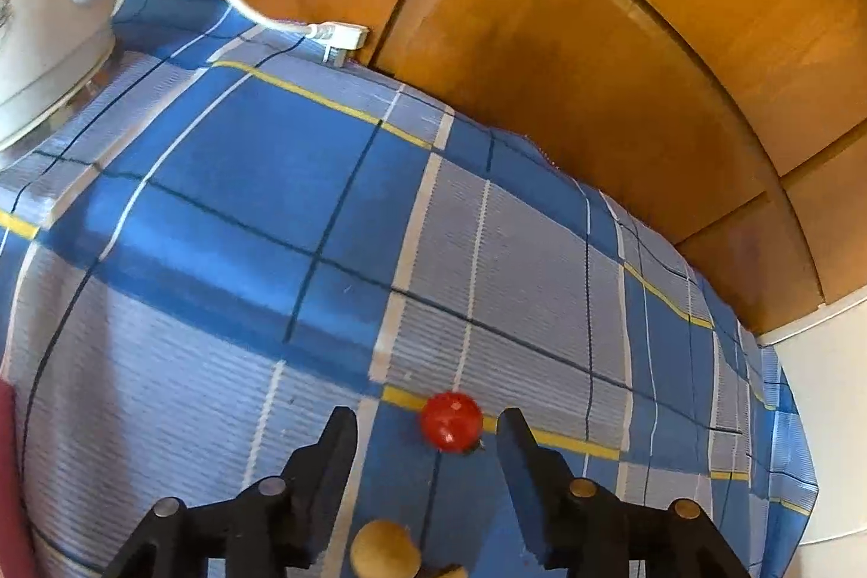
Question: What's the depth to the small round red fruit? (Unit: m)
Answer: 0.14

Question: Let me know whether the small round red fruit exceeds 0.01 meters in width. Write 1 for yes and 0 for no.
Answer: 1

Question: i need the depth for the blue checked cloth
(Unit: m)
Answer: 0.14

